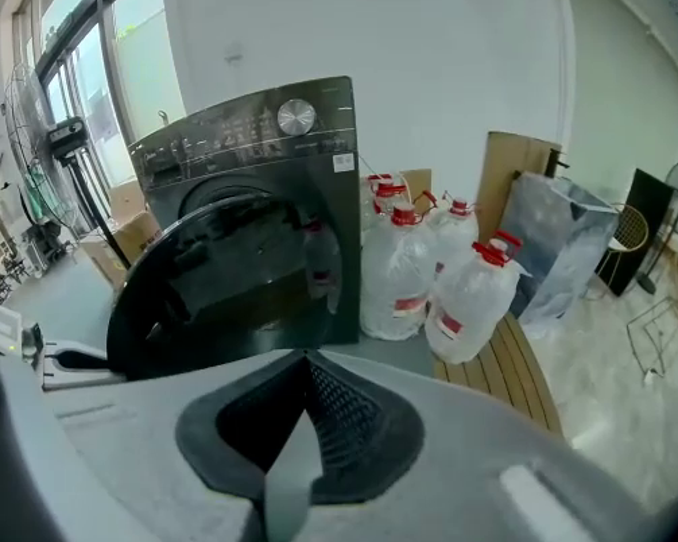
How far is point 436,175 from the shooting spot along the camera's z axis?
3.471 ft

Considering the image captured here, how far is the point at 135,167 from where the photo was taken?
1.124 feet

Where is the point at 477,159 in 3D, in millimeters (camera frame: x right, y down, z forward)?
(815, -610, 980)

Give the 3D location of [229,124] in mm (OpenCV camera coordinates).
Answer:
(-201, -279, 296)

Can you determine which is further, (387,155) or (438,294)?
(387,155)

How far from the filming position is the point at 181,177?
0.359 meters

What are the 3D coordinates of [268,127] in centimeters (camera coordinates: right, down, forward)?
(-12.2, -26.2, 30.5)

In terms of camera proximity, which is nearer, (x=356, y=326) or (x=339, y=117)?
(x=339, y=117)

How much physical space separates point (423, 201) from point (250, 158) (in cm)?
103.4

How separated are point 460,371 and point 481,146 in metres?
1.145

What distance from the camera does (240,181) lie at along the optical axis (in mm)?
371

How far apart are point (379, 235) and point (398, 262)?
10.6 cm

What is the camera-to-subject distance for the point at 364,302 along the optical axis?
0.722 m

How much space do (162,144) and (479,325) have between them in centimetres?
106.5

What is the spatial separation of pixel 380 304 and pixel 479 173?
1.026 meters

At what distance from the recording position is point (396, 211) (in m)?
0.580

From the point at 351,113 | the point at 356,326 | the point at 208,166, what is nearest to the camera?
the point at 351,113

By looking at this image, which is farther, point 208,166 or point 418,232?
point 418,232

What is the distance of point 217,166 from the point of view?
34.6 cm

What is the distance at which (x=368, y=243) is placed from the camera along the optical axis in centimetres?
65.3

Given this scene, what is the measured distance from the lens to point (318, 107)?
0.290 meters

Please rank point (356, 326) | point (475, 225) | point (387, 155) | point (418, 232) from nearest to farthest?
point (418, 232), point (356, 326), point (475, 225), point (387, 155)

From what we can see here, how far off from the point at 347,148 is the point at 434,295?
2.124ft
